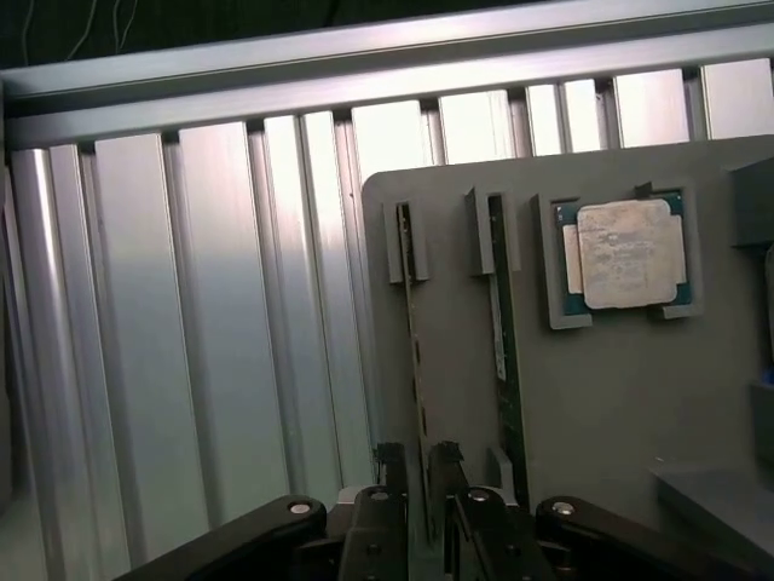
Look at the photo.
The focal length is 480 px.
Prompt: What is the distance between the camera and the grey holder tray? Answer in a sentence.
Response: Along the camera's viewing axis, the grey holder tray is 209 millimetres out.

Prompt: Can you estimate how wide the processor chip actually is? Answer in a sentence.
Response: Measured across, the processor chip comes to 40 millimetres.

